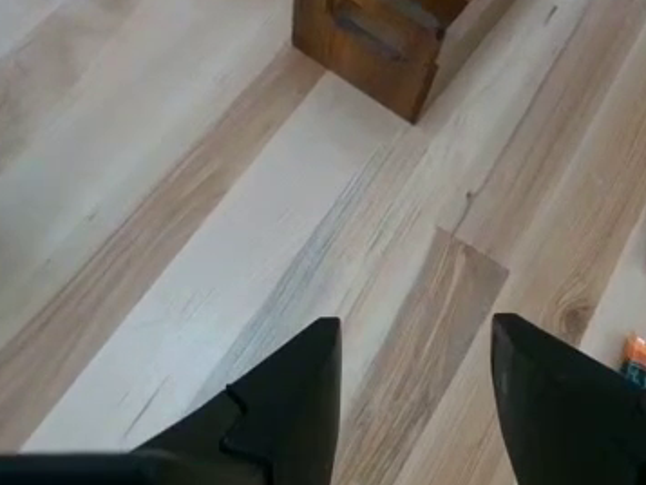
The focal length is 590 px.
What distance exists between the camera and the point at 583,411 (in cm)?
6.8

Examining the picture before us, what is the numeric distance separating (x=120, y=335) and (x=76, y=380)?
0.02 m

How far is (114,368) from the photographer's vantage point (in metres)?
0.25

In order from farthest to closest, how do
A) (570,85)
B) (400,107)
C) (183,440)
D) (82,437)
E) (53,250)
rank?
(570,85), (400,107), (53,250), (82,437), (183,440)

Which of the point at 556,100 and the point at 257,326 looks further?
the point at 556,100

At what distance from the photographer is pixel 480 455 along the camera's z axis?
243mm

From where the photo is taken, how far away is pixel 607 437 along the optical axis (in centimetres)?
6.2

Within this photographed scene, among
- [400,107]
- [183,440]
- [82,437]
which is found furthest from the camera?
[400,107]

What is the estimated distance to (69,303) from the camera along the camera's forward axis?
255 mm

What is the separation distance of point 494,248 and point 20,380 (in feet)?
0.70

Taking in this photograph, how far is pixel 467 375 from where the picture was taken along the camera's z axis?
0.835 ft

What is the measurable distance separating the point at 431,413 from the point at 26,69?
0.25 meters

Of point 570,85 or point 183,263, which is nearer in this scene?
point 183,263

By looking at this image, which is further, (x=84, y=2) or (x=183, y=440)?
(x=84, y=2)

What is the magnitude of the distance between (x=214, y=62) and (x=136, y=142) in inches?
2.28

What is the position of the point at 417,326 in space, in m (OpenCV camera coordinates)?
(0.042, 0.038, 0.261)

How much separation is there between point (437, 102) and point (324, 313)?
0.13 meters

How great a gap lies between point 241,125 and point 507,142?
0.444 ft

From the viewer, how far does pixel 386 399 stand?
0.25 m

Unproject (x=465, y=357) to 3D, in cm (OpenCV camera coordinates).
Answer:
(6.4, 5.1, 25.8)

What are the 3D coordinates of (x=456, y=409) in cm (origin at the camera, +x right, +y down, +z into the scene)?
(5.8, 7.2, 24.9)

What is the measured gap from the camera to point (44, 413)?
0.785ft

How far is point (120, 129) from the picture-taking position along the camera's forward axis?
285 mm
